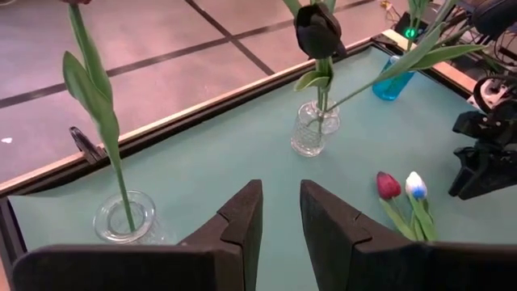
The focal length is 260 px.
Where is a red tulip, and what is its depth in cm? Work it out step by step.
Pixel: (388, 186)
Edge pixels: (388, 174), (388, 199)
Size in pixels = 199 − 174 = 25 px
True size ≈ 4.2 cm
Depth = focal length × true size ÷ size in pixels = 260 × 4.2 ÷ 25 = 43.7 cm
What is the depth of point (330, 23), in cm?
19.0
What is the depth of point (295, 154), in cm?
47.2
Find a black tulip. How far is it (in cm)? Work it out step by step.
Pixel: (317, 24)
Edge pixels: (296, 37), (339, 25)
Size in pixels = √((339 − 296)² + (37 − 25)²) = 45 px
True size ≈ 3.4 cm
Depth = focal length × true size ÷ size in pixels = 260 × 3.4 ÷ 45 = 19.6 cm
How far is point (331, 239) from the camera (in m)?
0.072
